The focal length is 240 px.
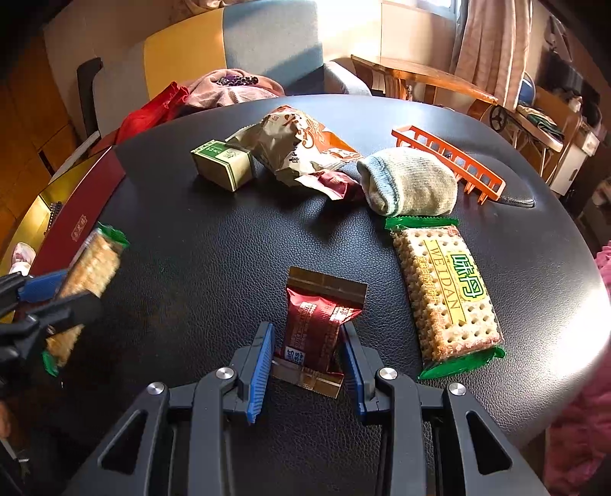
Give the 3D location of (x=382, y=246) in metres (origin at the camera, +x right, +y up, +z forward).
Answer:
(0.055, 0.015, 0.160)

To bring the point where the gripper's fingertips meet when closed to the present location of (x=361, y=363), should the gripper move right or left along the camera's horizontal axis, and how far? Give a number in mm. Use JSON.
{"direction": "right", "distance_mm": 21}

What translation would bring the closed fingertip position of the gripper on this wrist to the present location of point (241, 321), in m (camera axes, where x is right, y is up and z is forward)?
(-0.039, 0.004, 0.006)

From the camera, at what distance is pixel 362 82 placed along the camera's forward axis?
0.456 metres

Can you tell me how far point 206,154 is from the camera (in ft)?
0.648

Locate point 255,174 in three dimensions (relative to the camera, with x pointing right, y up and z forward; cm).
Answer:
(-4.7, 9.0, 21.2)

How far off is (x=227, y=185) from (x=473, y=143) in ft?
1.226

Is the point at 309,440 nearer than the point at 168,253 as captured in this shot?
Yes

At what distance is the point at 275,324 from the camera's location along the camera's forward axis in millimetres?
133

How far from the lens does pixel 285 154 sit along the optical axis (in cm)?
18.0

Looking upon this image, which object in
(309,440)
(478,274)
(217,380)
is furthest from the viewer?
(478,274)

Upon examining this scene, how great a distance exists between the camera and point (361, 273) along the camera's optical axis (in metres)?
0.148

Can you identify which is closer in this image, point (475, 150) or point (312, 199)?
point (312, 199)

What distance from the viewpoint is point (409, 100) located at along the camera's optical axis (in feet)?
2.192

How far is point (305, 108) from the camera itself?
32.0 cm

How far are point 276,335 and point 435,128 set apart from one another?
380mm

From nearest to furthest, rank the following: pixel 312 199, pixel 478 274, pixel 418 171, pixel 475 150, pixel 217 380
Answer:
pixel 217 380, pixel 478 274, pixel 418 171, pixel 312 199, pixel 475 150

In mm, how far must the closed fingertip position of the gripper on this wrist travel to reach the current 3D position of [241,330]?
39

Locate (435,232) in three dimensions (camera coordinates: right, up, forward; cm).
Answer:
(8.9, 2.4, 14.1)

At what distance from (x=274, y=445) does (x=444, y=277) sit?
0.434 feet

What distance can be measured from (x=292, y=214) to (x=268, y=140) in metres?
0.071

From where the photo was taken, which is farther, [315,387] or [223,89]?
[223,89]

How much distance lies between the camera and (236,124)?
11.84 inches

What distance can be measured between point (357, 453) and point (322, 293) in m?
0.087

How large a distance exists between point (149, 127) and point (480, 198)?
0.796 meters

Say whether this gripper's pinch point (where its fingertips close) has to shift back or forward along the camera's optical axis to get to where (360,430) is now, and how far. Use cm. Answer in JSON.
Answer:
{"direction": "back", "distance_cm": 3.2}

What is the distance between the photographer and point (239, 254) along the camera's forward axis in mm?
163
